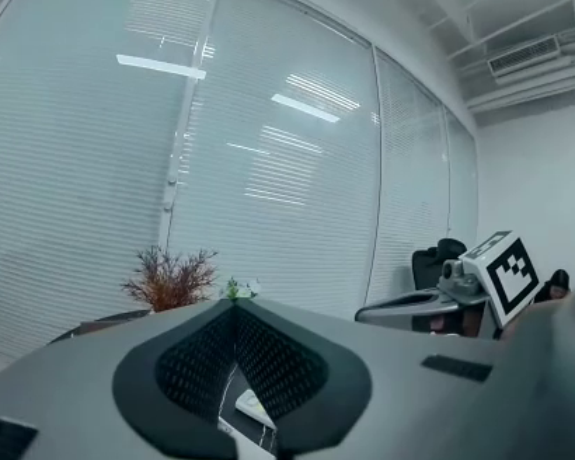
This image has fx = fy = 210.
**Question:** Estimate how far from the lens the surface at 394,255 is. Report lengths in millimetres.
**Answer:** The estimated depth of the surface at 394,255 from the camera is 1329 mm.

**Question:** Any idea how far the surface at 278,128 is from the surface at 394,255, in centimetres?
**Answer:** In the real scene, the surface at 278,128 and the surface at 394,255 are separated by 103.9 cm, point to point.

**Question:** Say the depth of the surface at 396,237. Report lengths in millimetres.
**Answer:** The depth of the surface at 396,237 is 1318 mm.

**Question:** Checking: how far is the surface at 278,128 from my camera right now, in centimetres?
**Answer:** The range from the camera to the surface at 278,128 is 84.7 cm.

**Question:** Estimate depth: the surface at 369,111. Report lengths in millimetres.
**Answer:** Seen from the camera, the surface at 369,111 lies at a depth of 1139 mm.

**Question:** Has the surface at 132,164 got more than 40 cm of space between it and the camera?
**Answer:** yes

